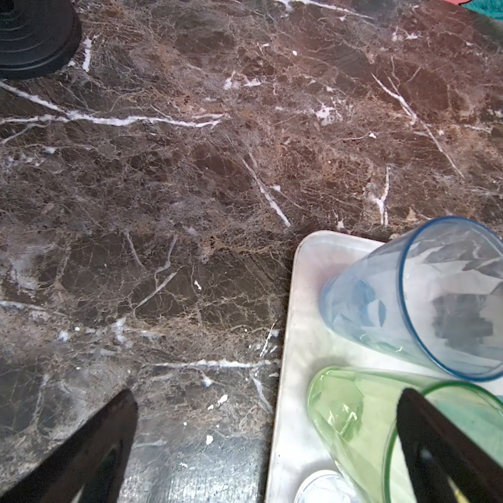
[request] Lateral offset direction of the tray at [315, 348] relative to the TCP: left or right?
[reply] right
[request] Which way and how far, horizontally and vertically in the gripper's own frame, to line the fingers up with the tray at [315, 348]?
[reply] right: 0.048 m, down: 0.116 m
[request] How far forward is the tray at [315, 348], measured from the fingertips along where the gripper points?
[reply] about 0.135 m
